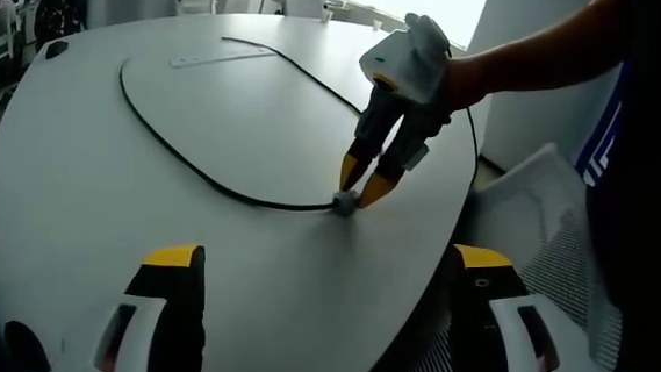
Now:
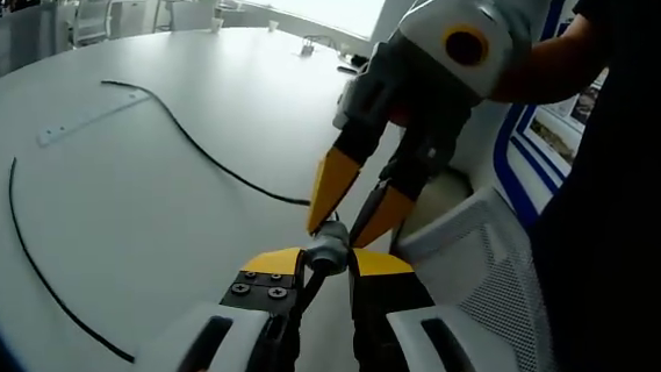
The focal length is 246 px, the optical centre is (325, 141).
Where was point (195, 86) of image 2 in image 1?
[314, 55]
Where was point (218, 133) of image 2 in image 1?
[337, 87]
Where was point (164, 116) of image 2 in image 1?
[289, 69]
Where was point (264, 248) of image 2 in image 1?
hidden
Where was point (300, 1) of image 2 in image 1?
[402, 6]
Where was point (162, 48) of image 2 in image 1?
[278, 26]
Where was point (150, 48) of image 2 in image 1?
[267, 24]
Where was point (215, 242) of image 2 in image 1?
[331, 148]
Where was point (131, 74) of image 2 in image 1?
[251, 37]
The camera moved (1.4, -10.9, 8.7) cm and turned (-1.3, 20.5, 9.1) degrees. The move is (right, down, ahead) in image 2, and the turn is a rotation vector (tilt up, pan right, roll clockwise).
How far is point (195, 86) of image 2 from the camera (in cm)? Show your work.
Same point in image 1: (314, 55)
Lens distortion: too large to triangulate
Depth ≈ 57.6 cm
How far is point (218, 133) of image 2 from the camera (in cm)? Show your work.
Same point in image 1: (337, 87)
Lens distortion: too large to triangulate
Depth ≈ 44.5 cm
